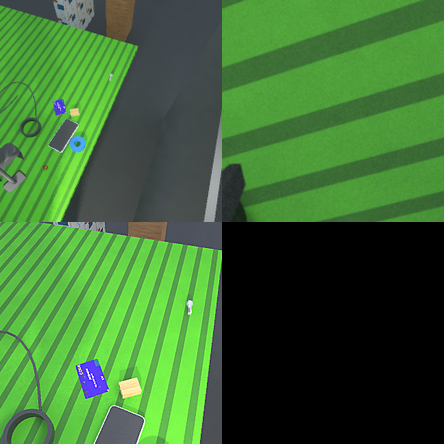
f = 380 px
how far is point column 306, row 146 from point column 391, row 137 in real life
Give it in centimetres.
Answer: 6.1
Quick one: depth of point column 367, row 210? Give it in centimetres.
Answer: 30.5
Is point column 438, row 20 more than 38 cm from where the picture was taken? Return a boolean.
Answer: False
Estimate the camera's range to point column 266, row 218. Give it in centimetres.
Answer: 32.1
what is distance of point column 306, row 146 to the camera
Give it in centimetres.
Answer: 27.9
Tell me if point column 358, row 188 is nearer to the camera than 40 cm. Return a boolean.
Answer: True
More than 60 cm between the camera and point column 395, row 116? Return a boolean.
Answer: False
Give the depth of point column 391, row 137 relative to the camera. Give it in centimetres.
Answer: 26.7
